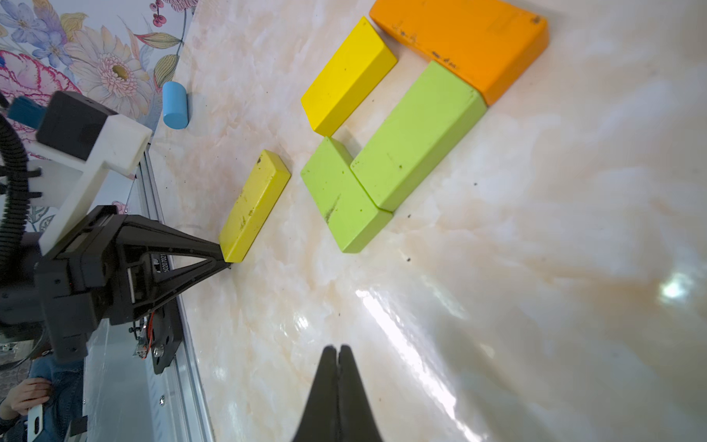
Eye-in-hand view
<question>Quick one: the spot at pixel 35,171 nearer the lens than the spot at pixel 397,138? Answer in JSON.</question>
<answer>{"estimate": false}</answer>
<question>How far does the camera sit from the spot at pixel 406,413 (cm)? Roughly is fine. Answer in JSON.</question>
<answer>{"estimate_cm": 12}</answer>
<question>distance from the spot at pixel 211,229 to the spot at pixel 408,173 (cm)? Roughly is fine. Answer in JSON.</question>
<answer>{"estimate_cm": 23}</answer>
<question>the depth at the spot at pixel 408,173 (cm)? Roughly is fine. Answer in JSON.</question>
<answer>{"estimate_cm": 12}</answer>
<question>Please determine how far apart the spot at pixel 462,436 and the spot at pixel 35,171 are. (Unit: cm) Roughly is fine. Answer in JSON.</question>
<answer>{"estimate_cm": 26}</answer>
